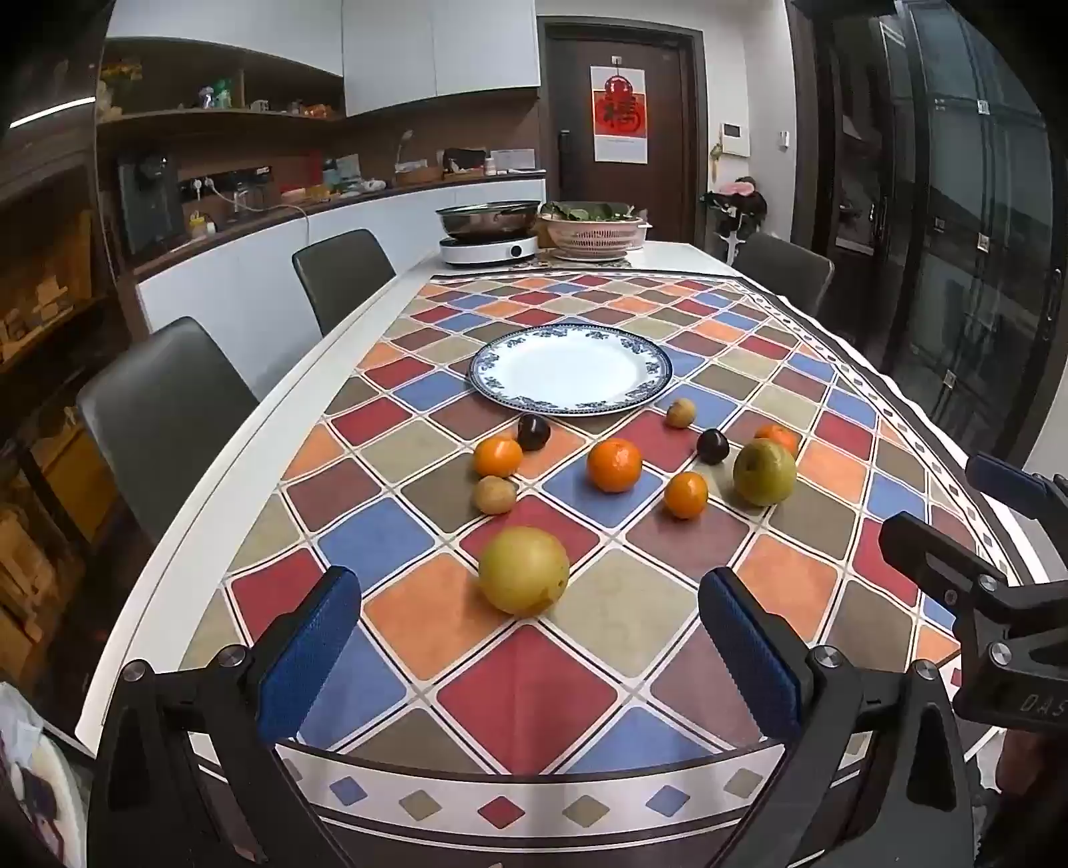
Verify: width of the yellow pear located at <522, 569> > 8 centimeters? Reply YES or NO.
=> NO
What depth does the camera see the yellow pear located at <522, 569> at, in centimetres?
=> 19.6
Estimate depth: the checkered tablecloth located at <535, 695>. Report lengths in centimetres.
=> 17.9
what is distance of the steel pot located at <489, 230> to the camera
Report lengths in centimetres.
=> 85.1
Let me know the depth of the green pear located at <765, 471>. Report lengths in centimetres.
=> 24.6
